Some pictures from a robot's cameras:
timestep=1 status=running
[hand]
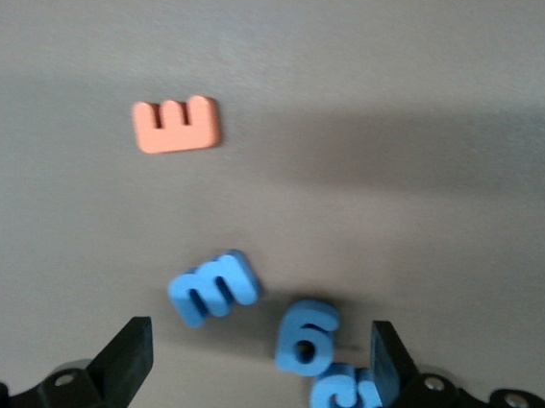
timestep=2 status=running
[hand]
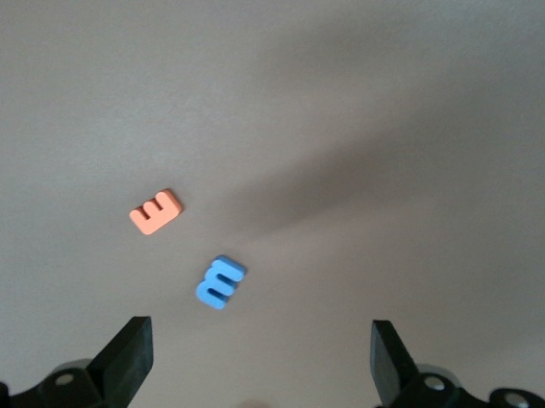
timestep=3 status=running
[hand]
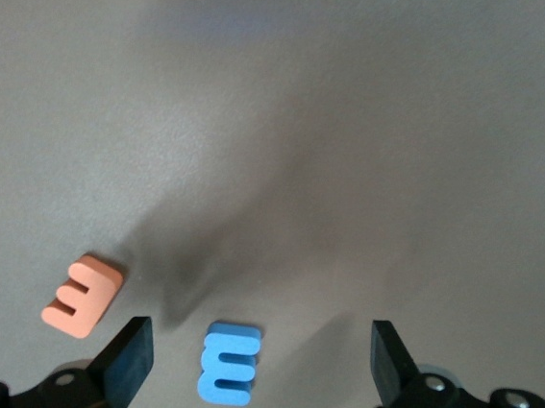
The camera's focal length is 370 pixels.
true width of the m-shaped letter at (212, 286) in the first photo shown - 1.0 in
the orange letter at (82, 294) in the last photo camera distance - 5.9 in
